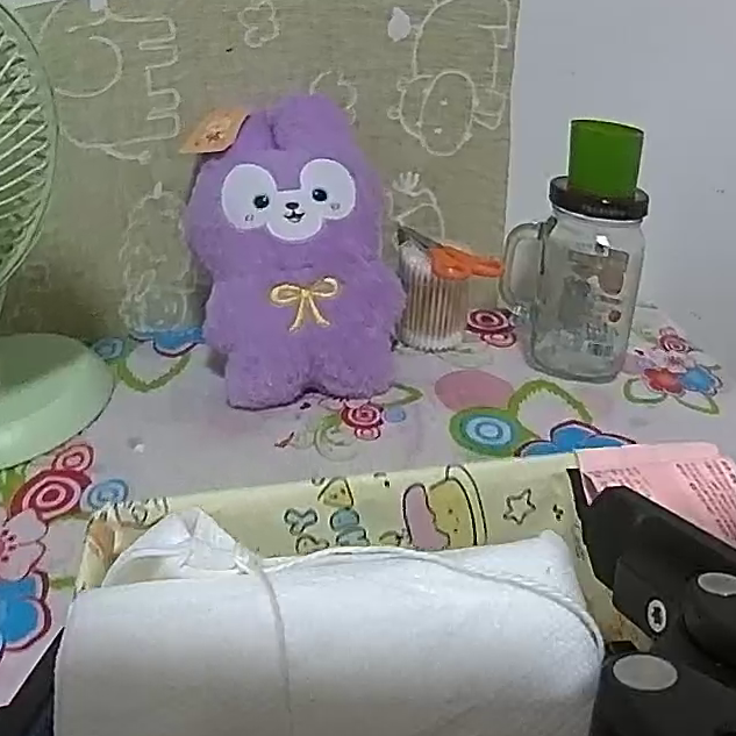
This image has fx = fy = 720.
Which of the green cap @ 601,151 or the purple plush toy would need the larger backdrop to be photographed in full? The purple plush toy.
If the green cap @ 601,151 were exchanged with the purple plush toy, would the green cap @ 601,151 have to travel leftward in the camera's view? Yes.
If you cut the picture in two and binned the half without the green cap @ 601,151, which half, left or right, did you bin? Left.
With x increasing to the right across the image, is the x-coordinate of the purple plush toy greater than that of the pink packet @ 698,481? No.
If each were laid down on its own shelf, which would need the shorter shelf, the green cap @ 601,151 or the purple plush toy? The green cap.
